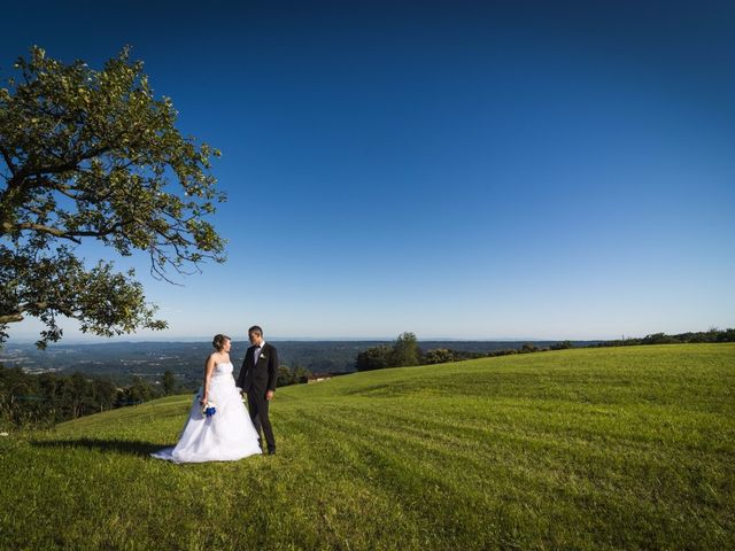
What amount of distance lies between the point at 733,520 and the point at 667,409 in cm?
1100

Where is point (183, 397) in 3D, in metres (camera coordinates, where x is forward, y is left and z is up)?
(67.88, 34.05, -22.59)

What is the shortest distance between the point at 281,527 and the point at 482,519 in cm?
325

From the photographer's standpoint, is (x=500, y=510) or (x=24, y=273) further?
(x=24, y=273)

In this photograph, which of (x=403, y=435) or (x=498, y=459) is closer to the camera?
(x=498, y=459)

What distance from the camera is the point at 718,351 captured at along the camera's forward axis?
1190 inches

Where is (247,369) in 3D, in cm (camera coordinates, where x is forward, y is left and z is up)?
(1068, 349, -272)

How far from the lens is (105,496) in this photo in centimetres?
649

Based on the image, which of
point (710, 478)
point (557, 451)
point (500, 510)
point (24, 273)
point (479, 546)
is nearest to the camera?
point (479, 546)

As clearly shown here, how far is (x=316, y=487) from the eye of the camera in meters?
7.45

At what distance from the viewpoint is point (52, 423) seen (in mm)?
14516

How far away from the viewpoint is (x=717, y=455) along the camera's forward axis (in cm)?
922

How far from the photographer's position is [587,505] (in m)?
6.58

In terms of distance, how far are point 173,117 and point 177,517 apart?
10.5 m

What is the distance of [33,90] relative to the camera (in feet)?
33.0

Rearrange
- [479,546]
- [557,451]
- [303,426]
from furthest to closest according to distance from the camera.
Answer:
[303,426] → [557,451] → [479,546]

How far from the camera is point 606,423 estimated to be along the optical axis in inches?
516

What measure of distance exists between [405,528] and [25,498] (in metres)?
6.45

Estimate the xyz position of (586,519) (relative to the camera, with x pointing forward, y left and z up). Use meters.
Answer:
(6.04, -3.60, -4.01)

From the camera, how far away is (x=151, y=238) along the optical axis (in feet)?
39.3

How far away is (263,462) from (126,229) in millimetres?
8245

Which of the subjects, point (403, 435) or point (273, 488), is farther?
point (403, 435)

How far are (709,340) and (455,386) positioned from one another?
45.2m
